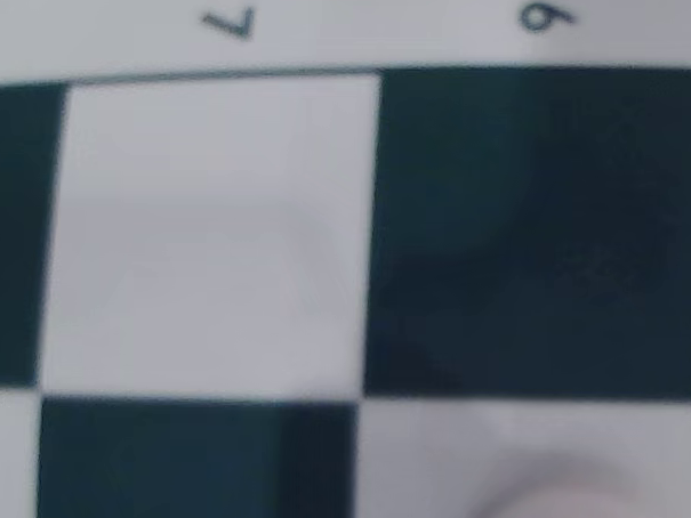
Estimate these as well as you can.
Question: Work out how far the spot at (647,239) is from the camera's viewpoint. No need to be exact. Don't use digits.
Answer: Fifteen centimetres

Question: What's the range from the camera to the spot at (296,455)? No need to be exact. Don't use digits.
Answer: Fifteen centimetres

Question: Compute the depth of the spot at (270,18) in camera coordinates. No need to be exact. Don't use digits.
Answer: Sixteen centimetres

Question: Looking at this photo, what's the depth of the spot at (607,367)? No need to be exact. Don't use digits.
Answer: Fifteen centimetres

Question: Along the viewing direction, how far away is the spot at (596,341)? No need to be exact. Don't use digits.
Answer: Fifteen centimetres

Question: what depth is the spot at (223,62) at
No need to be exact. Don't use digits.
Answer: Sixteen centimetres

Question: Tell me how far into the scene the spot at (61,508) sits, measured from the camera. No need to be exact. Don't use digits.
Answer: Fifteen centimetres

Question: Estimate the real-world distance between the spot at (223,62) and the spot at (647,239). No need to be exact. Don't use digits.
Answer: Five centimetres

